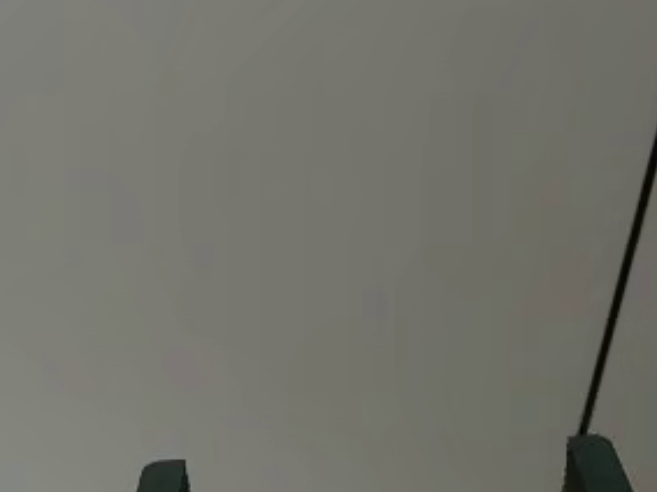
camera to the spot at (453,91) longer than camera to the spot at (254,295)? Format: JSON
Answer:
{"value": false}
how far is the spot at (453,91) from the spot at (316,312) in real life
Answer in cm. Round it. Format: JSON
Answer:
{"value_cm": 12}
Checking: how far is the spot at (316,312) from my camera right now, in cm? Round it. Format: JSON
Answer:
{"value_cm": 44}
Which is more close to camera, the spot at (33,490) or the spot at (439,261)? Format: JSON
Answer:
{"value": "spot at (439,261)"}
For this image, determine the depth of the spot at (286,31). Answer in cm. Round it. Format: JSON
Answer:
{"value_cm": 40}
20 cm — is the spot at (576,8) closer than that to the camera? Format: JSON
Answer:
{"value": false}
